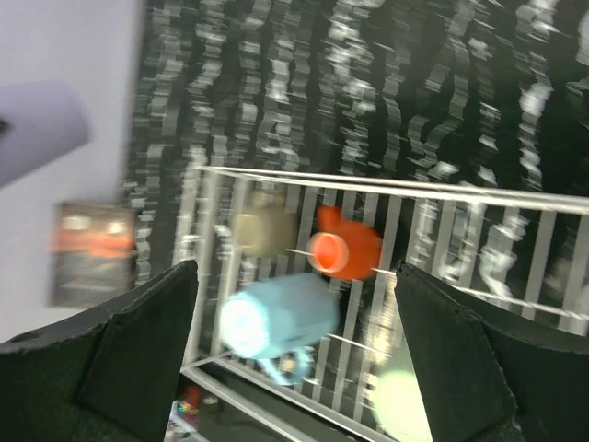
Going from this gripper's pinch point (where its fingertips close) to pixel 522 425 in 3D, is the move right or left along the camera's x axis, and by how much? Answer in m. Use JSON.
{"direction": "right", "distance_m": 0.044}

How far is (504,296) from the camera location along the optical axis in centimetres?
35.0

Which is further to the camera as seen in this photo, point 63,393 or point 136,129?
point 136,129

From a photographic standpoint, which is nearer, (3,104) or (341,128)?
(3,104)

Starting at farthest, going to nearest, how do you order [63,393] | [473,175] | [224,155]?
1. [224,155]
2. [473,175]
3. [63,393]

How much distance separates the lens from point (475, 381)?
0.082 m

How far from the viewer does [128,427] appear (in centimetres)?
9.1

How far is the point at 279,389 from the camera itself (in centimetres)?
44.0

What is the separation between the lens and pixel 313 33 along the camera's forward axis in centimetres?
49.0

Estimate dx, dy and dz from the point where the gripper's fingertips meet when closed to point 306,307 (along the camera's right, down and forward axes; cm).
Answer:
(1.0, 6.2, 20.9)

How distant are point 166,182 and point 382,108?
0.421 meters

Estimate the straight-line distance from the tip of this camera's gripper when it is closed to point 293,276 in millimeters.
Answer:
252

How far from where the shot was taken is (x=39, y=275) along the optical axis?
27.07 inches

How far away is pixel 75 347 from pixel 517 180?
1.262 ft

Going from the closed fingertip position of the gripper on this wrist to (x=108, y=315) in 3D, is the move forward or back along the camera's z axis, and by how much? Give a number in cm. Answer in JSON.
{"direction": "back", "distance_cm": 5.8}

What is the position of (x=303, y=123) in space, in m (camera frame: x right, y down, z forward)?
(0.007, -0.139, 0.494)

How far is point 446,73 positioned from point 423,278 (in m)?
0.345

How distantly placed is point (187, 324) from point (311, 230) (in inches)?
13.71

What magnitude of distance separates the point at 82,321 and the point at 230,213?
484 millimetres

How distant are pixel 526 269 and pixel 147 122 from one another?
67.6 cm

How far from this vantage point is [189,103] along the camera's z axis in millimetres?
635

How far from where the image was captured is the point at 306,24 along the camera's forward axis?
1.634 ft

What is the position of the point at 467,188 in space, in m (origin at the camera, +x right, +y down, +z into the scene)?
(0.175, -0.038, 0.373)

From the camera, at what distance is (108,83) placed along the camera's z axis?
0.732 metres

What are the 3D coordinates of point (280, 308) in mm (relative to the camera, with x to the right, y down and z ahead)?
(-17, 77, 333)

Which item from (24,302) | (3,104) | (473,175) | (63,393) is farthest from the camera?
(24,302)

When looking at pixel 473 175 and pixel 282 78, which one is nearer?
pixel 473 175
